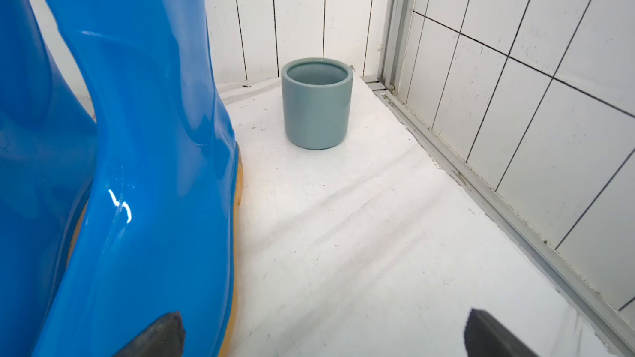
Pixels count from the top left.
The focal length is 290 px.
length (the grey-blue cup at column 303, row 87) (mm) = 100
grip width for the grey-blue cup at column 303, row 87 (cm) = 7.0
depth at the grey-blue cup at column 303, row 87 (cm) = 28.0
